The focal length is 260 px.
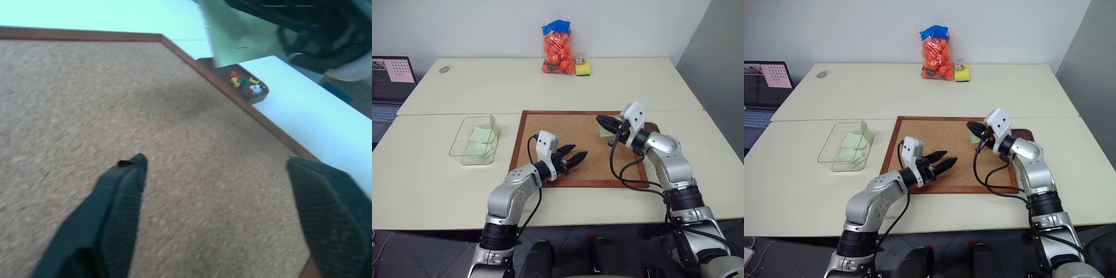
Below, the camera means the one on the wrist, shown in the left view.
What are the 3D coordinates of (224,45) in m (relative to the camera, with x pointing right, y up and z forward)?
(0.029, 0.071, 0.196)

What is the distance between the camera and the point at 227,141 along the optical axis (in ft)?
0.699

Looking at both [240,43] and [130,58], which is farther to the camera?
[130,58]

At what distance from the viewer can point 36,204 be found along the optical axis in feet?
0.385

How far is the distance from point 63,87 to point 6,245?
0.380 ft

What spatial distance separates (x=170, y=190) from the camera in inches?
6.08

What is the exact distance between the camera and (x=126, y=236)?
7.6cm

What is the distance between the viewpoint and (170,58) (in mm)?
296

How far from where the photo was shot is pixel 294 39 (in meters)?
0.187

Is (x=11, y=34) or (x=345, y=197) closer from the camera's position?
(x=345, y=197)

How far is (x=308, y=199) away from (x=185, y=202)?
8.2 centimetres

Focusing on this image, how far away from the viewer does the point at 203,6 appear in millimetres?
174

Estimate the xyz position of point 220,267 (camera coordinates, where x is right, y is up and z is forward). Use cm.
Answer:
(1.7, -6.5, 12.9)

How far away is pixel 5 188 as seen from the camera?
0.117 metres

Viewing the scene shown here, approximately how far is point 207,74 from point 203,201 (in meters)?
0.180

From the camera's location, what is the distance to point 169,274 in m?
0.117

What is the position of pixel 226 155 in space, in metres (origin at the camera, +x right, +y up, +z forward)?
(0.031, -0.013, 0.199)

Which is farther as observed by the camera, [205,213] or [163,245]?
[205,213]

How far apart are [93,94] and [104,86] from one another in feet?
0.049

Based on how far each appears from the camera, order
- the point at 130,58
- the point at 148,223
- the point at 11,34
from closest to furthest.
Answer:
the point at 148,223 < the point at 11,34 < the point at 130,58

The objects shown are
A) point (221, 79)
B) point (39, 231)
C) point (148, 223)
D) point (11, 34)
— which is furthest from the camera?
point (221, 79)

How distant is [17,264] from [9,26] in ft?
0.640

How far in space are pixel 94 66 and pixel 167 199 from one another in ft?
0.454
